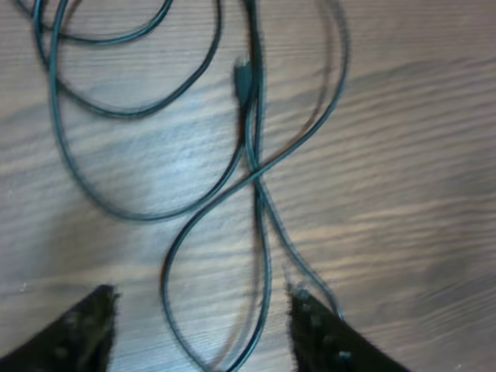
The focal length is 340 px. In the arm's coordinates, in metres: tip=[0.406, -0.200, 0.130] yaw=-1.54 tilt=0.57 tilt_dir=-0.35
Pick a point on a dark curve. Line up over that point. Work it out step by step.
Dark curve: at (249, 83)
Going straight down, the gripper lands at: (158, 250)
Gap right in the image ≈ 0.063 m
Gap up in the image ≈ 0.120 m
Image right, in the arm's axes = (cos(yaw), sin(yaw)) = (cos(-1.54), sin(-1.54)) = (0.031, -1.000)
Image up, in the arm's axes = (-sin(yaw), cos(yaw)) = (1.000, 0.031)
Move = gap right × image right + gap up × image up = 0.063 × (0.031, -1.000) + 0.120 × (1.000, 0.031) = (0.122, -0.059) m
Goal = tip + move = (0.406, -0.200) + (0.122, -0.059) = (0.528, -0.259) m
Length of the move = √(0.122² + (-0.059)²) = 0.136 m
Lined up already (within 0.02 m)? 0.136 ≥ 0.02, so no
